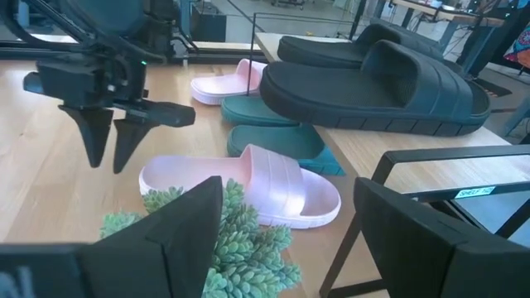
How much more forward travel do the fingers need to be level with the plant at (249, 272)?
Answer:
2 cm
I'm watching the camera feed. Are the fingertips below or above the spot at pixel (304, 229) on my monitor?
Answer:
above
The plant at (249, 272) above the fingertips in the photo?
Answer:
no
